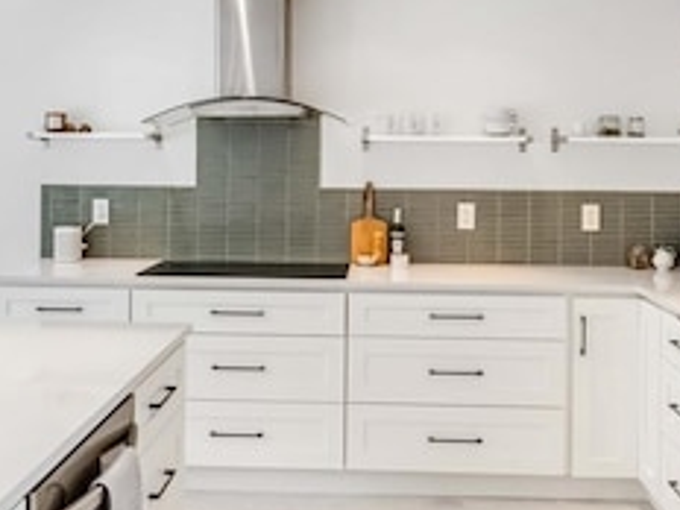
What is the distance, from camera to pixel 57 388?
199cm

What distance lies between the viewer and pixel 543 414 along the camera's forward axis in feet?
13.0

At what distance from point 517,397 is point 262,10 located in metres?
2.09

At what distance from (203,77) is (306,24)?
22.8 inches

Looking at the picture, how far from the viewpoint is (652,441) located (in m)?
3.71

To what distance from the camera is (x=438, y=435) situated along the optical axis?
400cm

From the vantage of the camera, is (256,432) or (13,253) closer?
(256,432)

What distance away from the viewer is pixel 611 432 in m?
3.94

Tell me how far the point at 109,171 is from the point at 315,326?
1.47 meters

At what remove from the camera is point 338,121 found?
4.59 metres

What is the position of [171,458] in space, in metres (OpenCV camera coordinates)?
(-0.45, 0.54, 2.56)

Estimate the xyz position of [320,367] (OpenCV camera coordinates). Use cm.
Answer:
(-8, 47, 400)

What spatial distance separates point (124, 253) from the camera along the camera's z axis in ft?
15.4

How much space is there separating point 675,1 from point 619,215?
108 cm

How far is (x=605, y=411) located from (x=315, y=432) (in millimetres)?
1216

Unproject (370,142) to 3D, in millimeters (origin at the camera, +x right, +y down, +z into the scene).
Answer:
(153, -571, 4571)

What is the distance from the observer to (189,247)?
468cm

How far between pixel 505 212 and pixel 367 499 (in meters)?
1.52

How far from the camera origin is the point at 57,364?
7.19 feet
